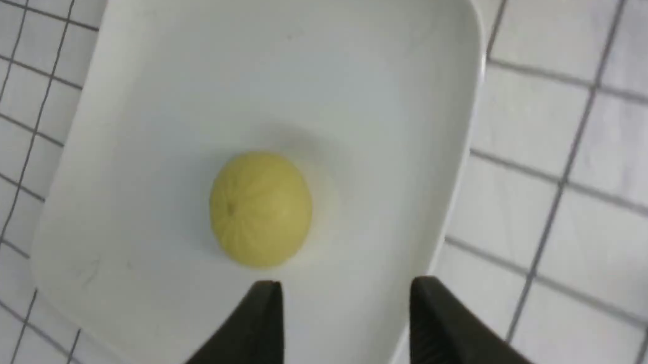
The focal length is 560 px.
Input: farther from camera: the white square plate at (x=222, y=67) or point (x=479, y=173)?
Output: The white square plate at (x=222, y=67)
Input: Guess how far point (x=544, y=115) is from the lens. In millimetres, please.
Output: 256 mm
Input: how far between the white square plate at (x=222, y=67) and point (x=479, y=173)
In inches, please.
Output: 6.2 in
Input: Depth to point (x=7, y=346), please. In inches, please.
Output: 15.5 in
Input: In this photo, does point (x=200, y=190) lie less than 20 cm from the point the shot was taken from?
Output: Nope
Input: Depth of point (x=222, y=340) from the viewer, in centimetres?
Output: 9.0 cm
